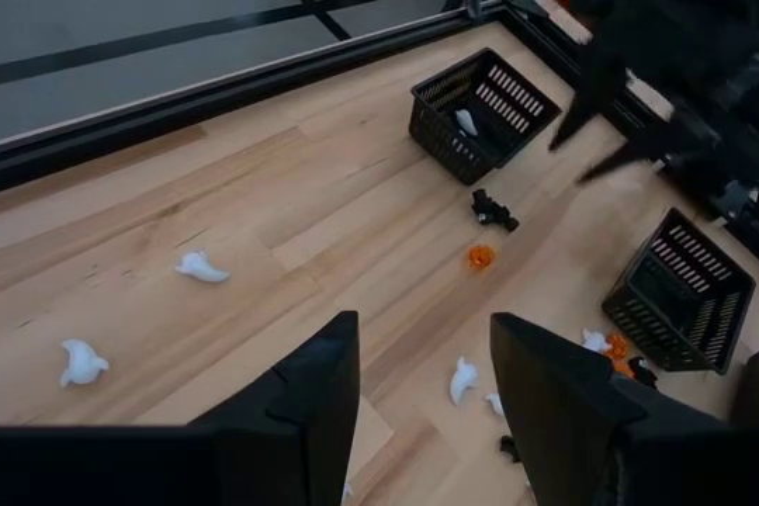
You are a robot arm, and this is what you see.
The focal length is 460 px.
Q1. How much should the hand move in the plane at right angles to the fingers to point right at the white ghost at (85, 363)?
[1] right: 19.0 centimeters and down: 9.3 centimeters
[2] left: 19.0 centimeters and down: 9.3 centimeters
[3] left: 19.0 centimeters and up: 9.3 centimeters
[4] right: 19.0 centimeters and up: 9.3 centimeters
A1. 2

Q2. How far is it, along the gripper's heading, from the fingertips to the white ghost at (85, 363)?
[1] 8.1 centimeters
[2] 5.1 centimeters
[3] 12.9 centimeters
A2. 3

